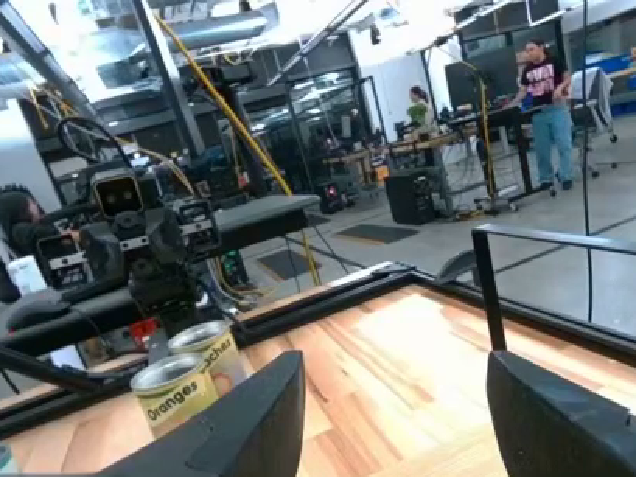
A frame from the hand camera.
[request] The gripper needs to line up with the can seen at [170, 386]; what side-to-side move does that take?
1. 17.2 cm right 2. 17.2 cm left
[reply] 2
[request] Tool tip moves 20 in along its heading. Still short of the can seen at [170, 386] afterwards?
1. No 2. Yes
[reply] 1
